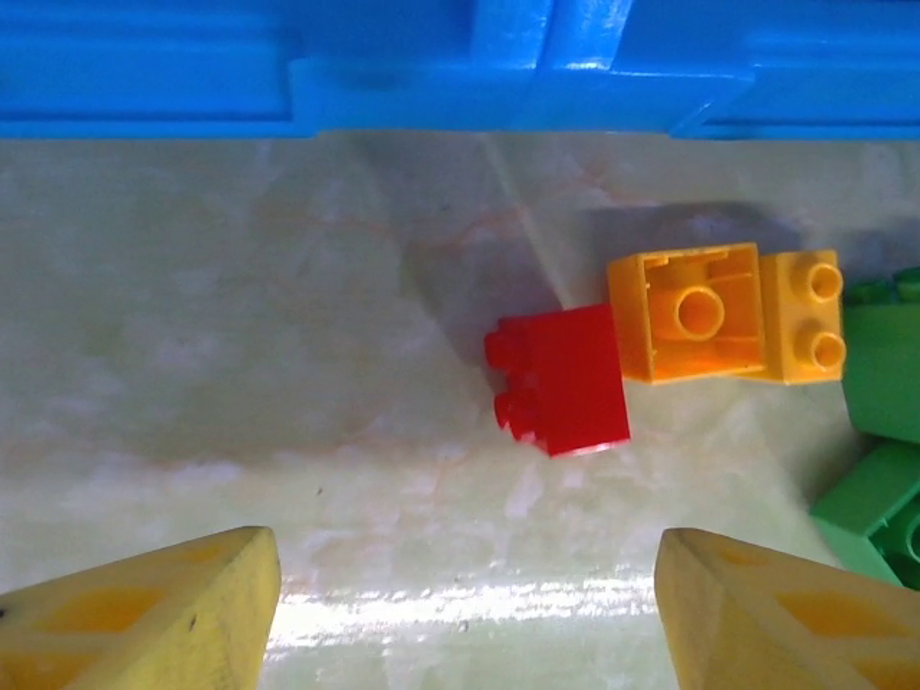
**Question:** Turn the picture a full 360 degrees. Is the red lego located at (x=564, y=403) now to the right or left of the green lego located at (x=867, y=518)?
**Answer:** Left

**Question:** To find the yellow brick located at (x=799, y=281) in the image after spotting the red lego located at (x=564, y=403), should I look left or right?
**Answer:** Right

